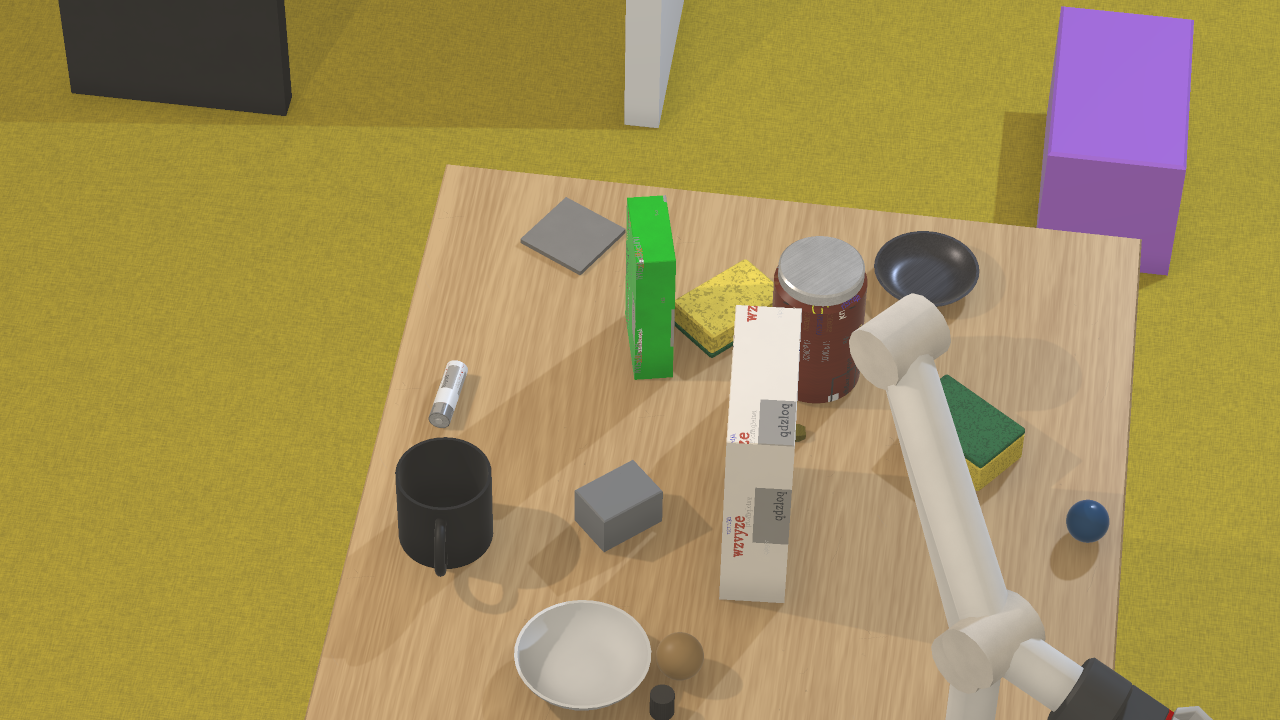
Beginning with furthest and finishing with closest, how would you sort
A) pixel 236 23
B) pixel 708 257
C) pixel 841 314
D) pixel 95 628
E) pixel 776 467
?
1. pixel 236 23
2. pixel 95 628
3. pixel 708 257
4. pixel 841 314
5. pixel 776 467

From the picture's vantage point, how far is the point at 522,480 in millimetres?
3322

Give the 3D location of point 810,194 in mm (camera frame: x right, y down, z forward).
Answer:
(234, -227, 4874)

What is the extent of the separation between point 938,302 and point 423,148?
1584 millimetres

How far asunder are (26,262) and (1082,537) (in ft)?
6.453

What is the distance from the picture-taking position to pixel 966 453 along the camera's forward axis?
3.298 meters

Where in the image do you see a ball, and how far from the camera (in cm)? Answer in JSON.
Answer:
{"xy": [1087, 521], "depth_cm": 325.1}

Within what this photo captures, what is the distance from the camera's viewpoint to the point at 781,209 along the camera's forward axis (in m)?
3.570

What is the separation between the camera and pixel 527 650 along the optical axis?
3.165 meters

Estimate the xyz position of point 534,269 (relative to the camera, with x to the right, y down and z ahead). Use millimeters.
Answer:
(-104, -89, 3508)

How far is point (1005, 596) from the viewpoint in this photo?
2774mm

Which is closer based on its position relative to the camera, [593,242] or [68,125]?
[593,242]

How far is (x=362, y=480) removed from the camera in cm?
451.3

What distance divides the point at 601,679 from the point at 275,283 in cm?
169.5

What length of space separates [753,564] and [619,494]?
15.0 centimetres

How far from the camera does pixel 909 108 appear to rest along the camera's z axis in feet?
16.384

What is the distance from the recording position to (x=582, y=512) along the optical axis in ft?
10.707

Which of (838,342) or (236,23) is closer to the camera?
(838,342)

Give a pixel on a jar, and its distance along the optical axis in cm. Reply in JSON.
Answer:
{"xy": [826, 312], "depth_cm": 329.4}
